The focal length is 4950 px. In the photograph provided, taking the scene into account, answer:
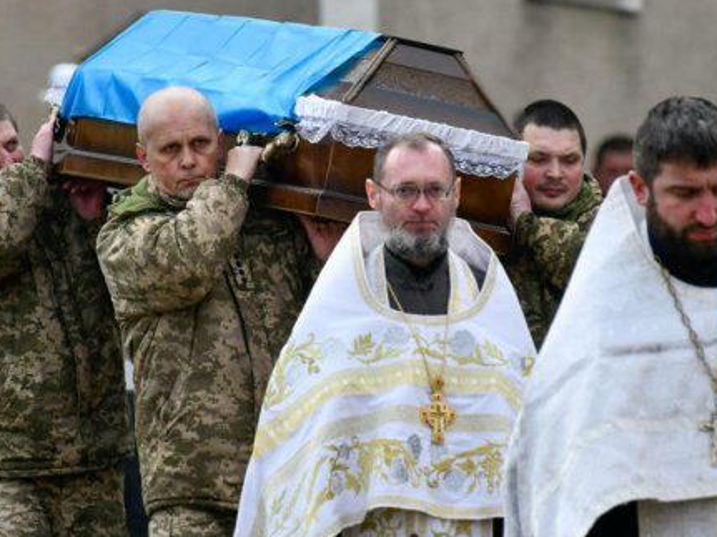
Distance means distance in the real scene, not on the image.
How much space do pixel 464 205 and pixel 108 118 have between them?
1.27 meters

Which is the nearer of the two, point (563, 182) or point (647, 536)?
point (647, 536)

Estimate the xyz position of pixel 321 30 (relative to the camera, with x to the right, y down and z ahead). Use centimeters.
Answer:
(-12, -75, 1569)

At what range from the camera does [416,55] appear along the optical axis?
50.5 ft

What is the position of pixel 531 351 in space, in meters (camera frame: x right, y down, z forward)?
(0.48, 0.23, 13.72)

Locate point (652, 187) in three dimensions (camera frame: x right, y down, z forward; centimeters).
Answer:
(67, -19, 1133)

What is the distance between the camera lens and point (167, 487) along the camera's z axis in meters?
14.8

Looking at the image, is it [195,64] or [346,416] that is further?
[195,64]

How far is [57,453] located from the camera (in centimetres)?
1635

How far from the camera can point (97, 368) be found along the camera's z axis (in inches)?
656

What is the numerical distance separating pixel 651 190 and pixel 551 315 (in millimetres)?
4615

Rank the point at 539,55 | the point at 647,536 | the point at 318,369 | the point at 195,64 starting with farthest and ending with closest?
the point at 539,55 → the point at 195,64 → the point at 318,369 → the point at 647,536

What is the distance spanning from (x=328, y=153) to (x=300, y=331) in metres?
1.28

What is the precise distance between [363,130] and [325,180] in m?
0.22

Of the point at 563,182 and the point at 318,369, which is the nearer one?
the point at 318,369

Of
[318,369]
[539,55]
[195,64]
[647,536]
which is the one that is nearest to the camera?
[647,536]

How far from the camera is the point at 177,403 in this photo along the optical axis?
14.9m

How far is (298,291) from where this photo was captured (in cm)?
1544

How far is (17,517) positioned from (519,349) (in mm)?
2948

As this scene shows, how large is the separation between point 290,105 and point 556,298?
1485 mm

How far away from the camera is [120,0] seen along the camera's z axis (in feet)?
88.0

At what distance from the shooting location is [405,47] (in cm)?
1539

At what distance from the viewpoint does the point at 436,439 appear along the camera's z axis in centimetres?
1332
